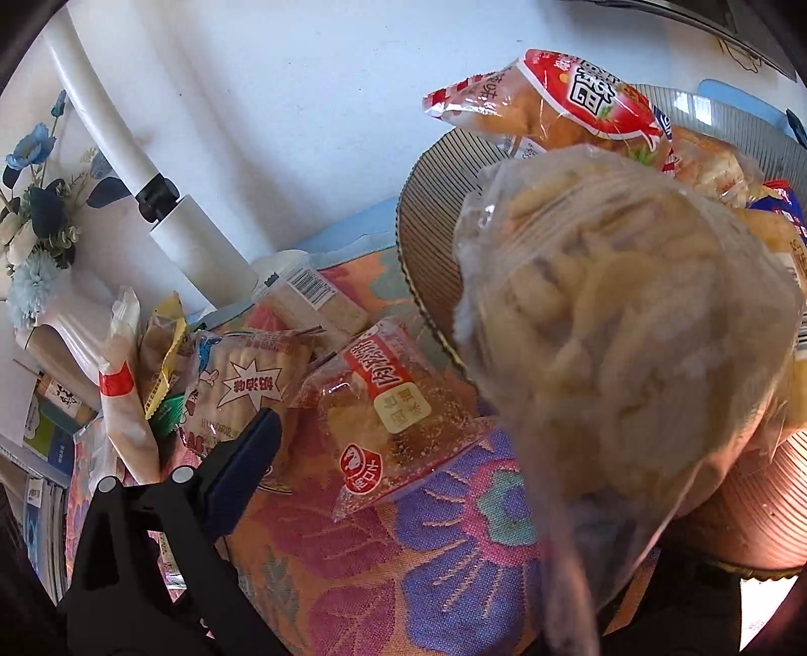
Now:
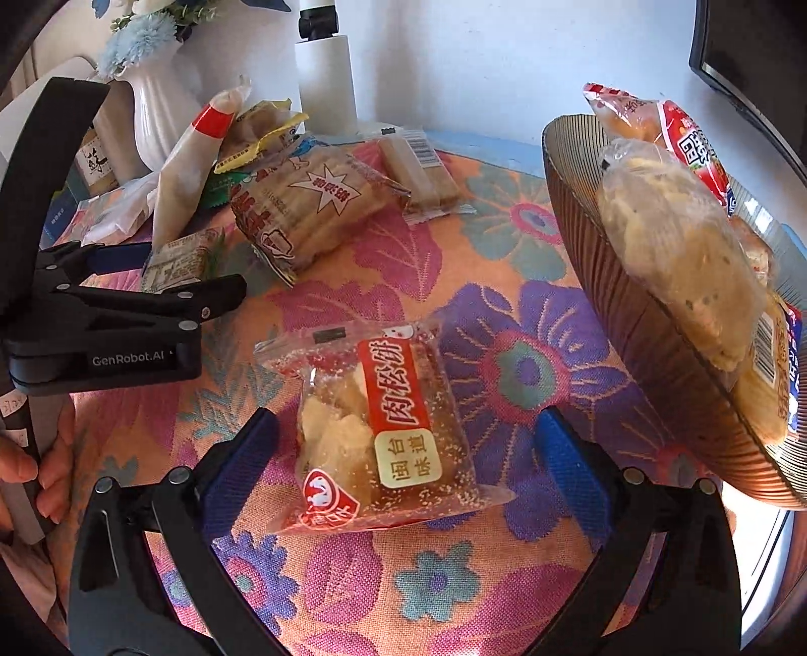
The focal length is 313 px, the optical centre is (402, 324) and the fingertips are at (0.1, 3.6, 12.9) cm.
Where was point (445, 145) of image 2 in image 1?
[335, 255]
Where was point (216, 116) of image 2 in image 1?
[113, 380]
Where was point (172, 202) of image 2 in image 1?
[134, 454]
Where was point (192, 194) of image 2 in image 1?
[145, 440]
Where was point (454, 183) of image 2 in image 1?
[357, 307]
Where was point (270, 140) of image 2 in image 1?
[172, 360]
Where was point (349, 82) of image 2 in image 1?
[220, 238]
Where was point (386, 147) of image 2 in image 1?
[274, 306]
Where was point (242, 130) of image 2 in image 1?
[147, 360]
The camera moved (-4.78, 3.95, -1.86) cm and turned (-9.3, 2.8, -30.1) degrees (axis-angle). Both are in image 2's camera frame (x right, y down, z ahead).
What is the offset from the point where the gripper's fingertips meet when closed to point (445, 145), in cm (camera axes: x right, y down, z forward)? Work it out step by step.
In image 1: (335, 255)
Lens distortion: too large to triangulate
Depth by eye ≈ 20.6 cm
Right of the camera ≈ 3.2 cm
Down from the camera ≈ -13.4 cm
From the fingertips = (right, down, depth) - fingertips = (3.2, -13.4, 20.6) - (0.1, 3.6, 12.9) = (3.1, -17.0, 7.7) cm
If I closed now, would that point be between the fingertips? no
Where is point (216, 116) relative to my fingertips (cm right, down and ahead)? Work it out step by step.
In image 1: (113, 380)
Lens distortion: too large to triangulate
Depth by eye ≈ 11.8 cm
Right of the camera ≈ -10.1 cm
Down from the camera ≈ -11.2 cm
From the fingertips = (right, down, depth) - fingertips = (-10.1, -11.2, 11.8) - (0.1, 3.6, 12.9) = (-10.2, -14.8, -1.1) cm
If I closed now, would that point be between the fingertips? no
